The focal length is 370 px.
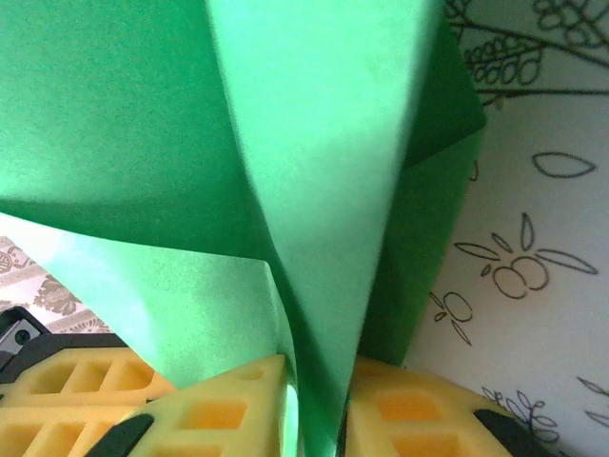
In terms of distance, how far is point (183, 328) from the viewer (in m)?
0.082

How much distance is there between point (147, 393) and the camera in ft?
0.325

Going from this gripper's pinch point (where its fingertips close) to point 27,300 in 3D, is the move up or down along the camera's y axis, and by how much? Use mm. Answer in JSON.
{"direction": "down", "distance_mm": 69}

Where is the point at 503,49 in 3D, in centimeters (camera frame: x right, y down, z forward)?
(2.3, -2.1, 4.4)

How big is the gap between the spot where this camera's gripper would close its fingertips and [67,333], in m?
0.083

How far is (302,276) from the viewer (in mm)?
67

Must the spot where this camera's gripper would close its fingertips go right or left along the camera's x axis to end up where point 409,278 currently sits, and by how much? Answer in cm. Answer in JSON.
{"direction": "right", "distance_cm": 1.8}

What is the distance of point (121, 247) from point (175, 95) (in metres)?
0.031

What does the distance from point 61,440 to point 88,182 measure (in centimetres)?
6.9

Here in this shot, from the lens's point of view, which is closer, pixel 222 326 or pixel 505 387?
pixel 505 387

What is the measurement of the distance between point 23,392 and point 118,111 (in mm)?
87

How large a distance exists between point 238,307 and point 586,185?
0.065m

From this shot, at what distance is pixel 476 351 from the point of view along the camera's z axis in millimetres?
64

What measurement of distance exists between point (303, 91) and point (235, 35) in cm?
1.6

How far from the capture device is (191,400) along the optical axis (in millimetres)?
67

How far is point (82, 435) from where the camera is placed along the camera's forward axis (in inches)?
3.54

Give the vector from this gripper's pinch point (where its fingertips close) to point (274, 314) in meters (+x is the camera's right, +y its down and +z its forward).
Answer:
(-0.009, -0.016, -0.010)

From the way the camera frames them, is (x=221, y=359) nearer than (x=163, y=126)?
No

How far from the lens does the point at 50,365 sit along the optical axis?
4.27 inches

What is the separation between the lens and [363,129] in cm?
4.6

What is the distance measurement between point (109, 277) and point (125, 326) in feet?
0.043

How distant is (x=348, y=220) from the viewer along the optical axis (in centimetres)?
5.3

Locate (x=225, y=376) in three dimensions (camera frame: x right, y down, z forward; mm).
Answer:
(-17, 30, 76)

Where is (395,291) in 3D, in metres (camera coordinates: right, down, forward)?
(0.017, 0.012, 0.071)
